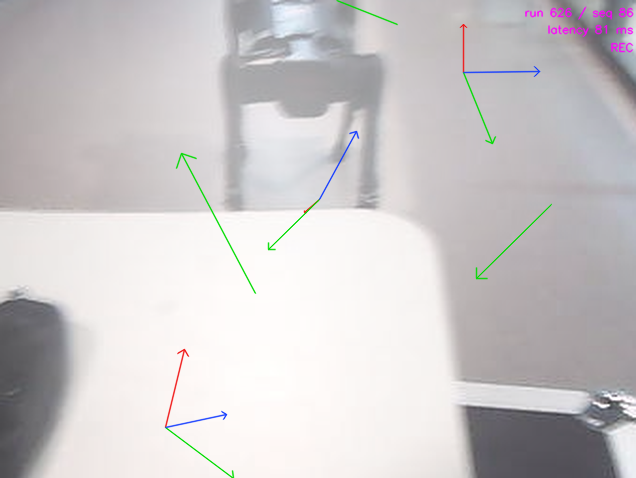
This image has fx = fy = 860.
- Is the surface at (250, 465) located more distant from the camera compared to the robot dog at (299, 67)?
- no
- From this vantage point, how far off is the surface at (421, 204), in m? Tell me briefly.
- That's 2.05 m.
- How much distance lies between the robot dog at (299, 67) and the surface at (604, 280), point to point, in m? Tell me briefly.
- Straight line: 0.76 m.
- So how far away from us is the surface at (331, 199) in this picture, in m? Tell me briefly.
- Maybe 2.06 m.
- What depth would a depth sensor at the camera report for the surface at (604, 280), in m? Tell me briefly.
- It's 1.80 m away.
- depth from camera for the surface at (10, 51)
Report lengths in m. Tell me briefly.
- It's roughly 2.85 m from the lens.
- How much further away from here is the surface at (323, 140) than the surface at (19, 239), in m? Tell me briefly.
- That's about 1.79 m.
